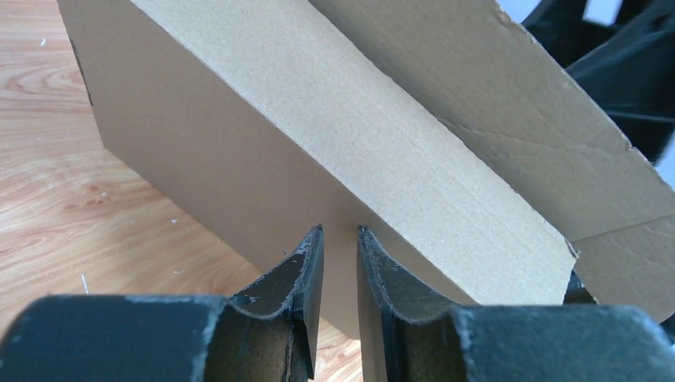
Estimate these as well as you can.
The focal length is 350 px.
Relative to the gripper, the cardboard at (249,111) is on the left.
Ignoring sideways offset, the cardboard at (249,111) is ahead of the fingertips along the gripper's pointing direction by 0.9 inches.
